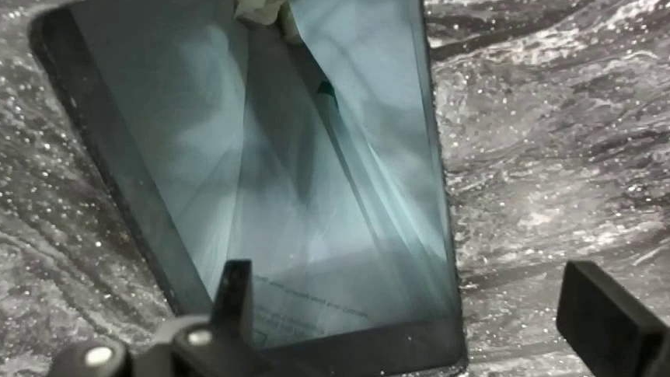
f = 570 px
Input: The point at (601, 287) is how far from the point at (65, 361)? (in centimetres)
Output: 12.1
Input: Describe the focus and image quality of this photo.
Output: The photo is rather soft and grainy, with the fine printed text too blurry to read clearly.
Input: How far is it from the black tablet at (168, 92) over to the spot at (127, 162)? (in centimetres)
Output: 3.9
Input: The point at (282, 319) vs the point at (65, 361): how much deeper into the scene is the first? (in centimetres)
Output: 19.6
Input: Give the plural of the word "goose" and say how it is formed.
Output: The plural is "geese", formed by changing the vowel sound rather than adding an "s".
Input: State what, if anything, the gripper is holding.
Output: The gripper isn't holding anything; its fingers are apart.
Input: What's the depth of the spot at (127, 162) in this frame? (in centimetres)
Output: 24.2
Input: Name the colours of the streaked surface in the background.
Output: Mottled grey, black and white
